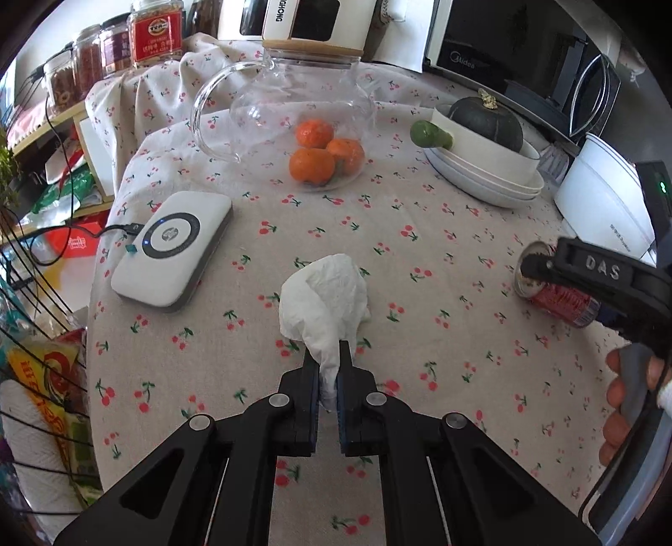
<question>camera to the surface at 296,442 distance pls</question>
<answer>6.1 centimetres</answer>
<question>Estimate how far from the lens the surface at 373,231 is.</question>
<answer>18.8 centimetres</answer>
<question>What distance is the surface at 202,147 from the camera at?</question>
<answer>15.8 centimetres</answer>
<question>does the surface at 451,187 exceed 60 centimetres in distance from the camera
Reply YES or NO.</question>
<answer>NO</answer>
